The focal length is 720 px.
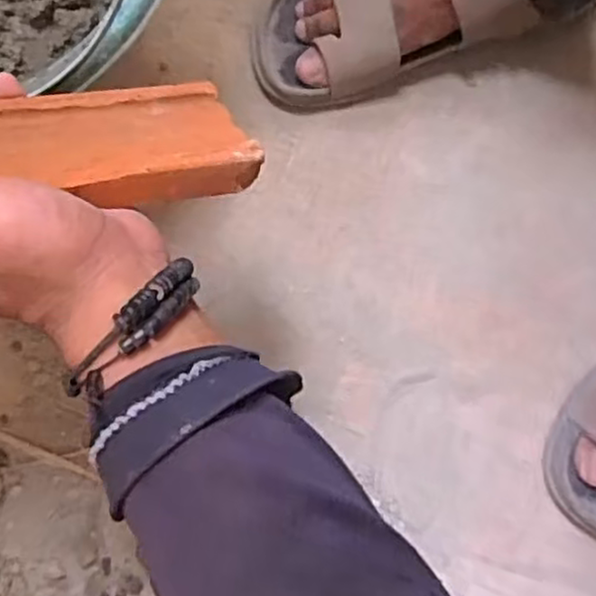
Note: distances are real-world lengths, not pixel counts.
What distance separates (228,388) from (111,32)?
0.174 metres

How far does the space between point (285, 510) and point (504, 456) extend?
1.092ft

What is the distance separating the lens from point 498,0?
1.530ft

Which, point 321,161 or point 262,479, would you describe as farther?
point 321,161

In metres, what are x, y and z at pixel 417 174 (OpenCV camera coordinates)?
(0.079, -0.088, 0.523)

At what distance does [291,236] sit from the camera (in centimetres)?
50.0

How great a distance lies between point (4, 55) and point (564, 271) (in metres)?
0.396

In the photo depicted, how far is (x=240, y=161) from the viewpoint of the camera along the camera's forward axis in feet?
0.913

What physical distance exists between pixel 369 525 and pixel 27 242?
135 mm

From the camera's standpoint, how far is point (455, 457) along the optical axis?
0.523 metres

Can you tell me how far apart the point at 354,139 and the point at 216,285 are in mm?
143

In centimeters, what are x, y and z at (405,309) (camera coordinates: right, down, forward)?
(6.6, 0.3, 51.7)

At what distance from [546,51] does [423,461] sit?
0.301 m

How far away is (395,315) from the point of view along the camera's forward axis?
51.5 cm

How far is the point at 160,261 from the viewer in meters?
0.257

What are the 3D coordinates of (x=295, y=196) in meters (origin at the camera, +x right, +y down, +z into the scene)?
(-0.003, -0.071, 0.504)

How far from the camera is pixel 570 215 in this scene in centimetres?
55.0

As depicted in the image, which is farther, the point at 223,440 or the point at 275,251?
the point at 275,251

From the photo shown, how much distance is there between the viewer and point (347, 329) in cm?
50.6

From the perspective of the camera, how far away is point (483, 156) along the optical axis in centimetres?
53.9
